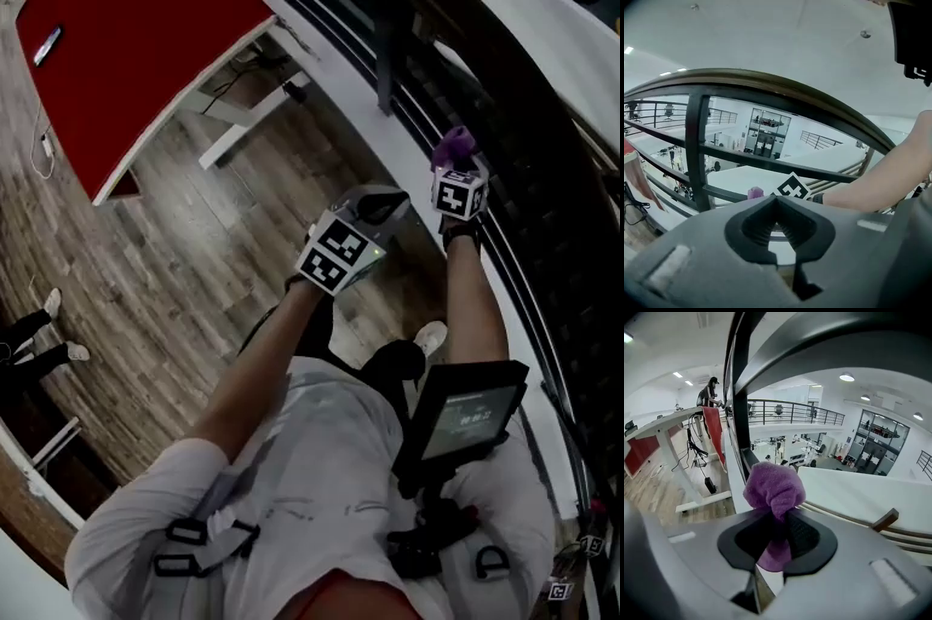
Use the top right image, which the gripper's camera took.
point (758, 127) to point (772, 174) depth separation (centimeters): 549
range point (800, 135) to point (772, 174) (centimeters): 639
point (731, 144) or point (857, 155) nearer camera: point (857, 155)
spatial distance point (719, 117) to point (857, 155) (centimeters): 655
